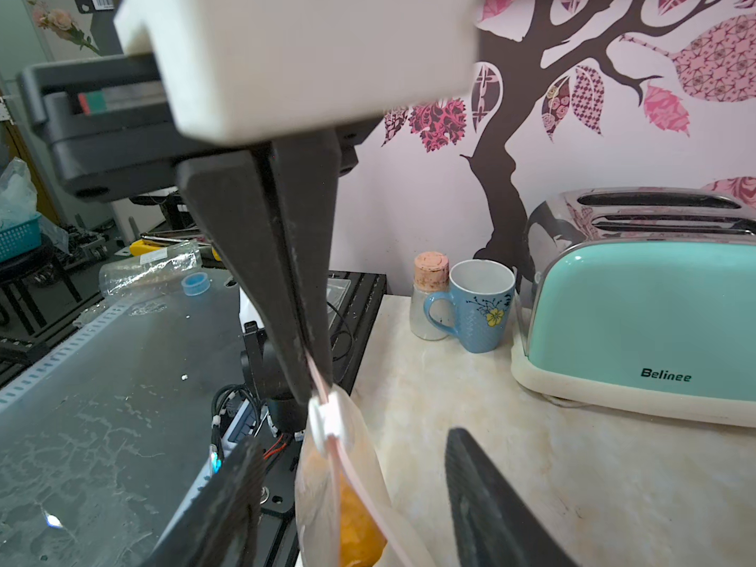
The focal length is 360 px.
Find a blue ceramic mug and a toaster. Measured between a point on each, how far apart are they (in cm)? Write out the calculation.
Blue ceramic mug: pixel (475, 307), depth ≈ 45.2 cm
Toaster: pixel (684, 323), depth ≈ 34.2 cm
Gap in the image plane ≈ 16.5 cm
Depth gap = 45.2 - 34.2 = 11.0 cm
Distance = sqrt(gap in the image plane^2 + depth gap^2) = sqrt(16.5^2 + 11.0^2) = 19.8 cm
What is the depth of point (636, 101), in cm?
46.0
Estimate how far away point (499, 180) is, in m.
0.56
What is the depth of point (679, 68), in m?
0.43
